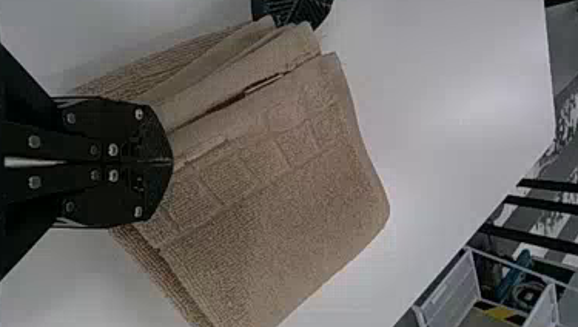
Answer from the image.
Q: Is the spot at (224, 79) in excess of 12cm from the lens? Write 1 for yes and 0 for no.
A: 1
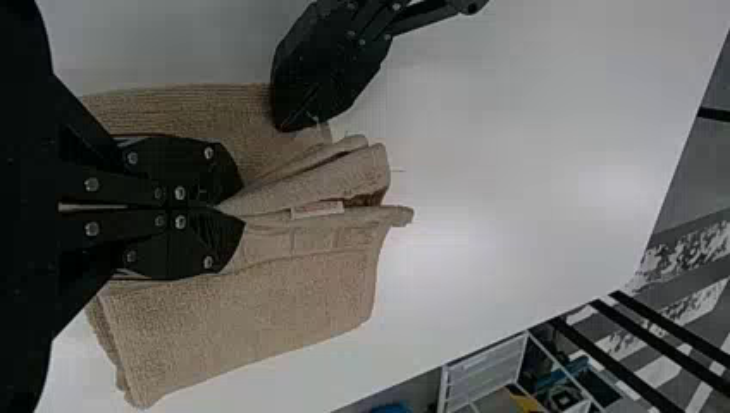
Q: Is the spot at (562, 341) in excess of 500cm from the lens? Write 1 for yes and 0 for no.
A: 0
